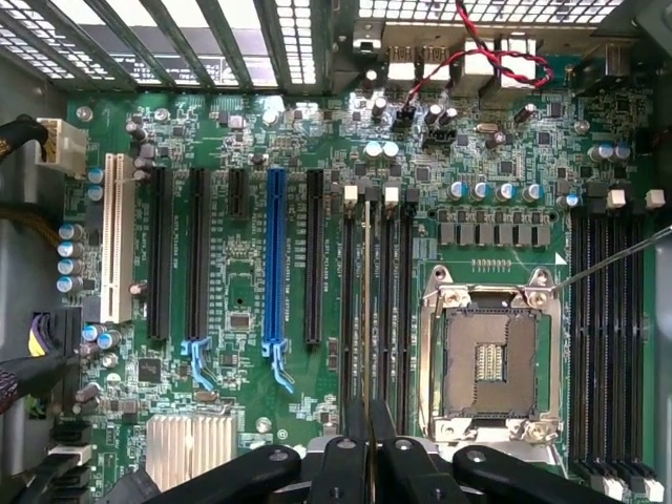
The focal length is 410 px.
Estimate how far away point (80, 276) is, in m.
0.219
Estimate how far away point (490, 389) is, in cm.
22.1
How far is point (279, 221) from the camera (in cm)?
21.4
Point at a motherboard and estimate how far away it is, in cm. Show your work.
Pixel: (280, 257)
Edges: (62, 274), (650, 279)
Size in pixels = sqrt((650 - 62)^2 + (279 - 274)^2) = 588 px
True size: about 31.6 cm
Distance from the camera = focal length * true size / size in pixels = 410 * 31.6 / 588 = 22.0 cm
